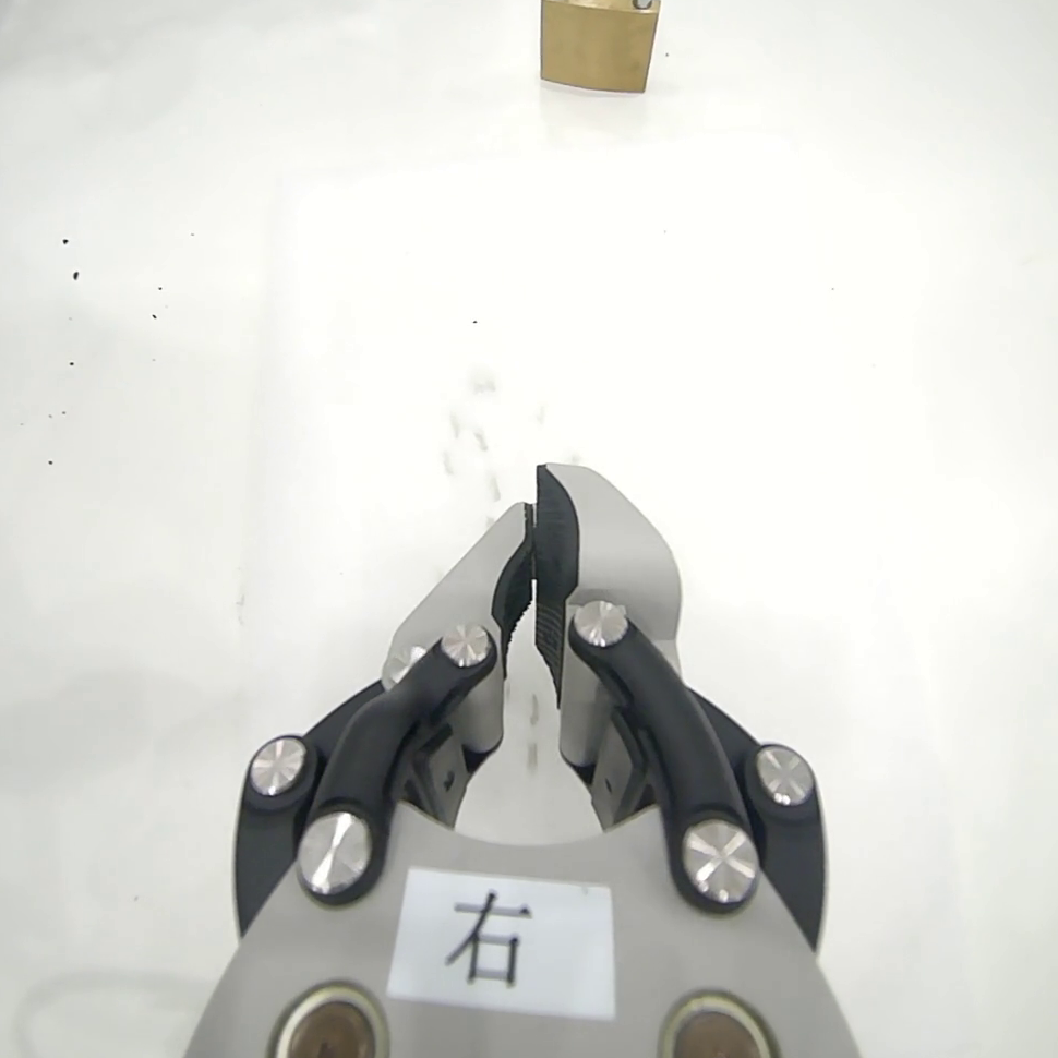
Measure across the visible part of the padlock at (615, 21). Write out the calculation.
Real span ≈ 4.4 cm
Edges: (541, 21), (657, 21)
Span in pixels = 657 − 541 = 116 px
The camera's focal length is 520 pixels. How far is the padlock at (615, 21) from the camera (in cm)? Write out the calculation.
Depth = focal length × real span ÷ span in pixels = 520 × 4.4 ÷ 116 = 19.7 cm
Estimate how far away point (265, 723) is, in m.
0.152
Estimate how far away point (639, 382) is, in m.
0.173
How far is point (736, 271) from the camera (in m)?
0.184
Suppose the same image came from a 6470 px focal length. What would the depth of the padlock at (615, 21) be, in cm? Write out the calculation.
Depth = focal length × real span ÷ span in pixels = 6470 × 4.4 ÷ 116 = 245.4 cm
